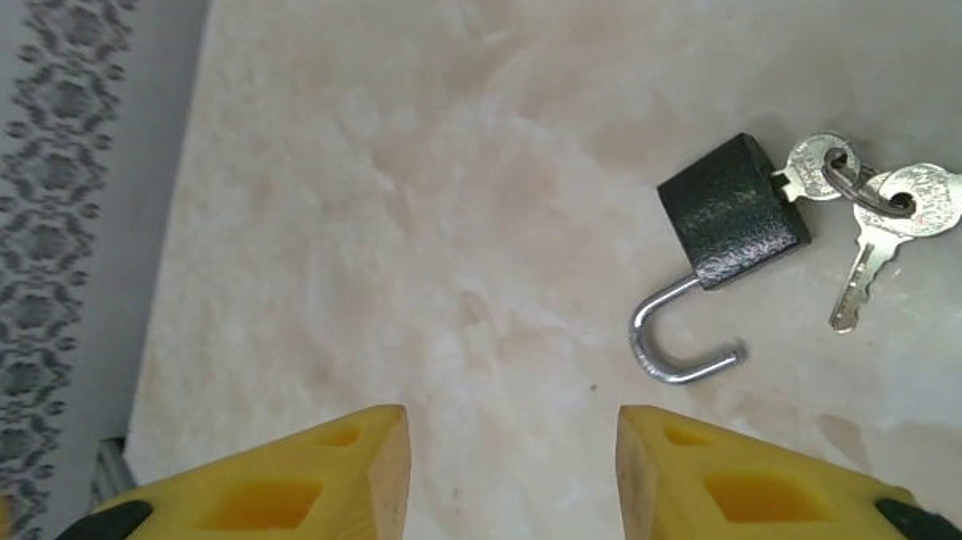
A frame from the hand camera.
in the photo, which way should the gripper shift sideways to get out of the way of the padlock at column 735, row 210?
left

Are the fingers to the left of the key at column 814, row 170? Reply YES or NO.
YES

